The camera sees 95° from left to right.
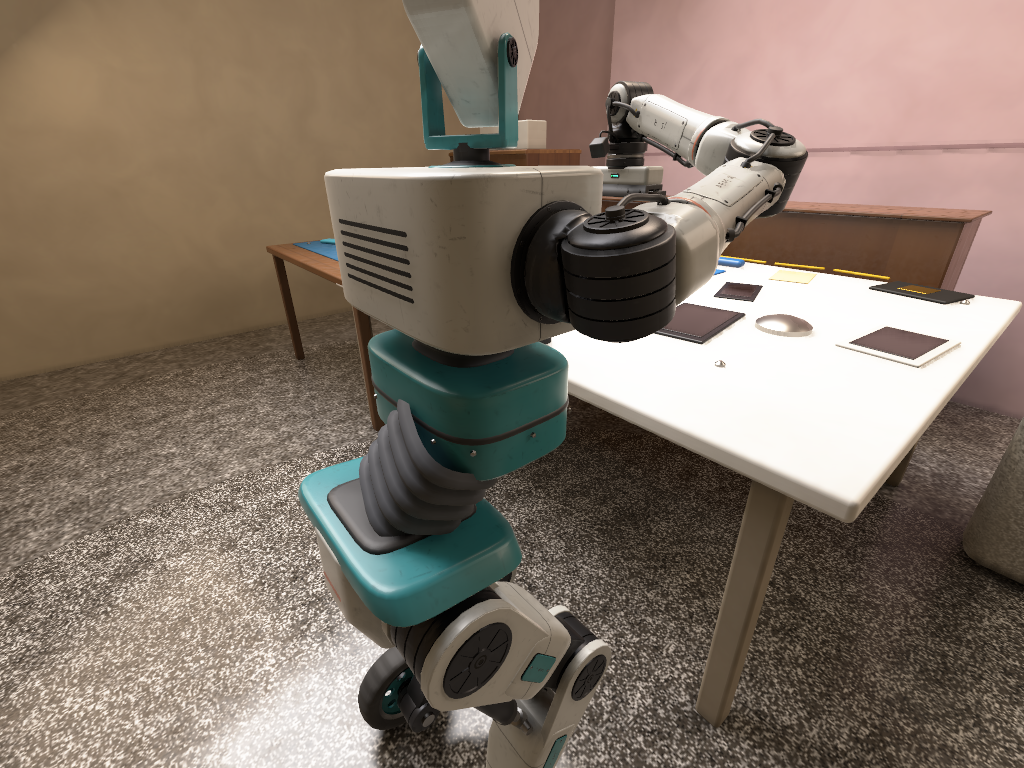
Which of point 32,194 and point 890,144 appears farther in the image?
point 32,194

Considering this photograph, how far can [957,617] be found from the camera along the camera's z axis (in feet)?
4.342

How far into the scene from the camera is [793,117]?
2.662 m

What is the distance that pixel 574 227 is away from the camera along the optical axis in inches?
15.71

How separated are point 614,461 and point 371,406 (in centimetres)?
115.3

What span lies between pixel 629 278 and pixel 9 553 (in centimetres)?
228.8

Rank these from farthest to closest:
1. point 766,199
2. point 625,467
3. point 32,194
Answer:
point 32,194 > point 625,467 > point 766,199

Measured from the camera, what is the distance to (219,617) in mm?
1361

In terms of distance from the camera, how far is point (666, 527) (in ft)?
5.459

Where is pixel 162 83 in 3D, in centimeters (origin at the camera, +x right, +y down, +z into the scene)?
(-218.3, -187.7, 292.8)

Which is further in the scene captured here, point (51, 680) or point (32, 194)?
point (32, 194)

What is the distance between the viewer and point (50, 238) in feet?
9.302

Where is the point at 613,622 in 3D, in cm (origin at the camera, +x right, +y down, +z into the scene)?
(28.7, 67.5, 132.6)

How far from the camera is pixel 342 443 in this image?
219.7 centimetres

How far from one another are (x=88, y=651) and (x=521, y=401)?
154.7 centimetres

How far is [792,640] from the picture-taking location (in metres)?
1.268

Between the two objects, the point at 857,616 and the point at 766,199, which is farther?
the point at 857,616

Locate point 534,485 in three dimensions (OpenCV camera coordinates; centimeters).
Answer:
(9.1, 40.9, 189.0)

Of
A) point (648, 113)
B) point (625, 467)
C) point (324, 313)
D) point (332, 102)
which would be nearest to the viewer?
point (648, 113)

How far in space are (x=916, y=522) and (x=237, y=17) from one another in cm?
454.0

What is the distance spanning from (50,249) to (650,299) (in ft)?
12.796

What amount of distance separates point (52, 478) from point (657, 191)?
2600mm

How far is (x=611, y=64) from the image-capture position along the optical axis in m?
3.430
